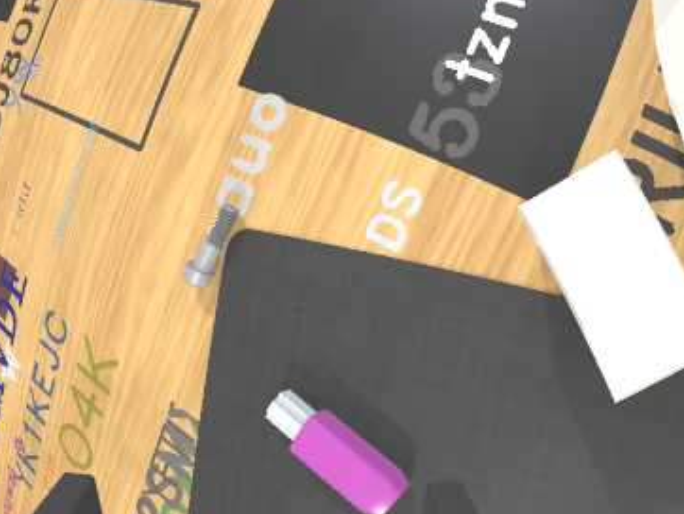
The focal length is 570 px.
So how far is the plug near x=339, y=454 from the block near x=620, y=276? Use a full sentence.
The vector from the plug near x=339, y=454 to the block near x=620, y=276 has a length of 10.7 cm.
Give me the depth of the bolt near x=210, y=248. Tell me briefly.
The scene depth at the bolt near x=210, y=248 is 21.5 cm.
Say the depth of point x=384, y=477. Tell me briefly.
The image puts point x=384, y=477 at a depth of 17.5 cm.
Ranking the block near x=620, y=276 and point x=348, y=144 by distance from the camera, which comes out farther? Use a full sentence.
Looking at the block near x=620, y=276 and point x=348, y=144, the one further back is point x=348, y=144.
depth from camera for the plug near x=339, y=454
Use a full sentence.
The range from the camera to the plug near x=339, y=454 is 18.1 cm.
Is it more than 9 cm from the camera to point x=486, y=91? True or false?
true
